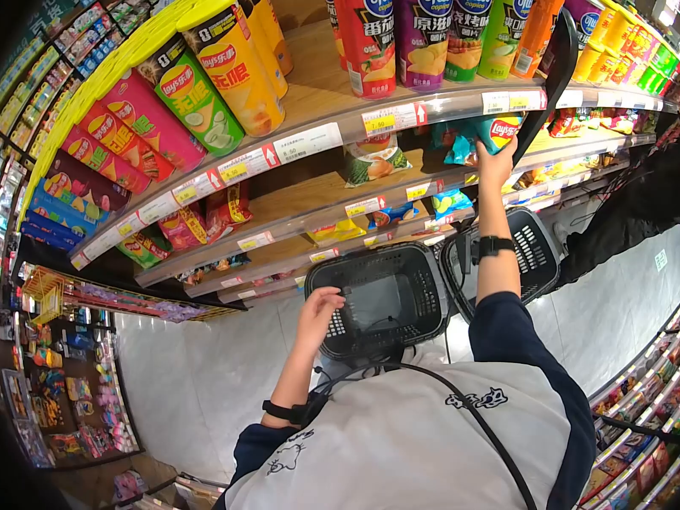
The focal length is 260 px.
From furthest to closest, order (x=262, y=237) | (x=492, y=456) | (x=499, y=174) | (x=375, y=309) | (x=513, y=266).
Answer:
1. (x=375, y=309)
2. (x=262, y=237)
3. (x=499, y=174)
4. (x=513, y=266)
5. (x=492, y=456)

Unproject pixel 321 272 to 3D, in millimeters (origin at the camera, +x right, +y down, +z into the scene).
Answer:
(-74, 72, 1068)

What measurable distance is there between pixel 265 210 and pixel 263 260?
0.306m

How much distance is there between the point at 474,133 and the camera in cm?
43.0

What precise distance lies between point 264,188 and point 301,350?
1.666 feet

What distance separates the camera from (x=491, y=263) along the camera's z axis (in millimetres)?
358

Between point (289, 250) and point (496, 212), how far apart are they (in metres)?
0.659

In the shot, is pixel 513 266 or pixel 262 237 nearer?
pixel 513 266

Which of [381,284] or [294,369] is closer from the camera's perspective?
[294,369]

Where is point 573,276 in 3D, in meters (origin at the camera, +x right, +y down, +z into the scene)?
(1.079, 0.121, 0.860)

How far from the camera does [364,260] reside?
3.582 ft

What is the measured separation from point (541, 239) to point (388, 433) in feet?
3.634

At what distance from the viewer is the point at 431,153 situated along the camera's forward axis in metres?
0.568

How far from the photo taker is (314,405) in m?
0.314

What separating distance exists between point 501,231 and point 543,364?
0.251 m

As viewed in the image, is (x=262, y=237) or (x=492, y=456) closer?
(x=492, y=456)

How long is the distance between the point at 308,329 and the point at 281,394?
0.118 meters

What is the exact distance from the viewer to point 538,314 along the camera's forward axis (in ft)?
3.742

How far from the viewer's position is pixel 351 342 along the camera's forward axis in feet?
3.932

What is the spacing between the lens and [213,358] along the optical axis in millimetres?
1482

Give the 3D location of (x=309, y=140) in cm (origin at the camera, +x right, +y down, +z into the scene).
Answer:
(-4.5, -15.9, 34.2)

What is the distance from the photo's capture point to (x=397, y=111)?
323 millimetres

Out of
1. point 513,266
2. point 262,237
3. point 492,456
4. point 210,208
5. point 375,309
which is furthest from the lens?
point 375,309
